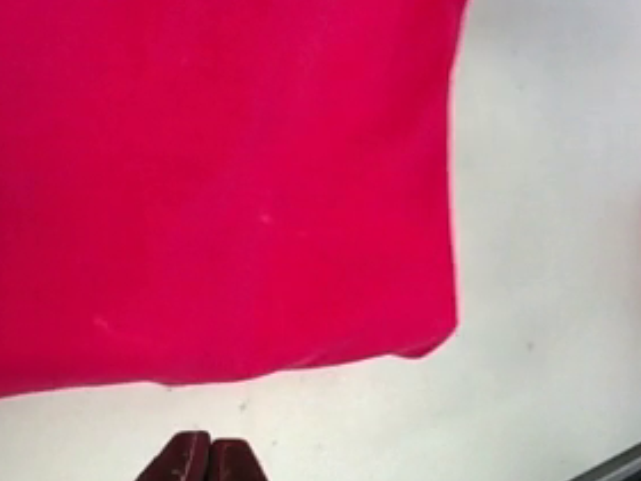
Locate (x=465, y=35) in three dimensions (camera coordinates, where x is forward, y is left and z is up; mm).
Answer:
(383, -58, 82)

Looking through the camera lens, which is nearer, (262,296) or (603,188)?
(262,296)

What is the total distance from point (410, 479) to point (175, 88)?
222 millimetres

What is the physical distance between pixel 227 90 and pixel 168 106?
0.02 m

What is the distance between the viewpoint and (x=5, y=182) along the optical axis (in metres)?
0.23

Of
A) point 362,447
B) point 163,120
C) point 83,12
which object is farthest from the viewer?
point 362,447

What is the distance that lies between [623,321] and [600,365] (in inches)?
1.21

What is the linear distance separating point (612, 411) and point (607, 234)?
0.372 ft

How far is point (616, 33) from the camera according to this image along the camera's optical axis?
0.47 metres

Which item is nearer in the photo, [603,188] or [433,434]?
[433,434]

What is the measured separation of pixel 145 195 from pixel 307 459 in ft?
0.46

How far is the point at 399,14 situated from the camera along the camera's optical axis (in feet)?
1.11

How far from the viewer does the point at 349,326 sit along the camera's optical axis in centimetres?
33.4

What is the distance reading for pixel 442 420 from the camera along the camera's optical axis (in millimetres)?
416

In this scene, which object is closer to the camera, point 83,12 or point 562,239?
point 83,12

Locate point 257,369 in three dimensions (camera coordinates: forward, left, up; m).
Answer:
(0.302, 0.022, -0.044)

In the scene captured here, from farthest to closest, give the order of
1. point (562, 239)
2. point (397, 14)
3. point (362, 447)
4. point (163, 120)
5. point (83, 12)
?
1. point (562, 239)
2. point (362, 447)
3. point (397, 14)
4. point (163, 120)
5. point (83, 12)

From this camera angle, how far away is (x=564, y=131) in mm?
449

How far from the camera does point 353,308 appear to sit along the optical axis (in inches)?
13.17

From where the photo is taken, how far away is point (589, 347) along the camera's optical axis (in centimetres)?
50.6

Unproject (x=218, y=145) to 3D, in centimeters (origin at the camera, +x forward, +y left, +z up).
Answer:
(28.6, 3.2, 2.9)

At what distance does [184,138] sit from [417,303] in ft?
0.43

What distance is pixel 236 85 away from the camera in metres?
0.29
